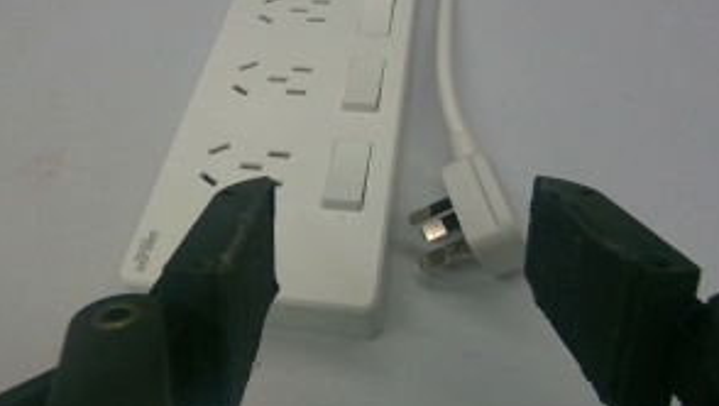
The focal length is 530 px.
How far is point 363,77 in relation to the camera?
0.211 m

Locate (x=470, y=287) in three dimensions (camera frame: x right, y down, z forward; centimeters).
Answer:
(3.9, 3.0, 18.9)

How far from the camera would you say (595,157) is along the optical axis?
0.214m

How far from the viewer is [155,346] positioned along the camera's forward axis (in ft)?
0.208

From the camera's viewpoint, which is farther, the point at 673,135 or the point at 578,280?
the point at 673,135

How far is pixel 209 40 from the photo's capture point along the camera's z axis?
0.269 m

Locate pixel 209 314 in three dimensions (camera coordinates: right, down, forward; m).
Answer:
(-0.020, 0.015, 0.071)

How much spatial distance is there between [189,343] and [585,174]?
0.181m

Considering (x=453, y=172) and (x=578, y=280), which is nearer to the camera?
(x=578, y=280)

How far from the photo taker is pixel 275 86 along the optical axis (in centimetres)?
21.4

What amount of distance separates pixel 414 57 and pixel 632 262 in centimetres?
19.0

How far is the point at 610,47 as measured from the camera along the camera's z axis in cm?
24.7

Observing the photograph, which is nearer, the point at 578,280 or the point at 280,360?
the point at 578,280

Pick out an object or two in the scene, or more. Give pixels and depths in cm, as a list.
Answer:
- plug (460, 216): 17.0 cm

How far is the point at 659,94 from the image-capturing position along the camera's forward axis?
230mm

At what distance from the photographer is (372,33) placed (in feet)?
0.744

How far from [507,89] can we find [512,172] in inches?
1.80

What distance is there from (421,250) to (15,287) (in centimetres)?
15.4
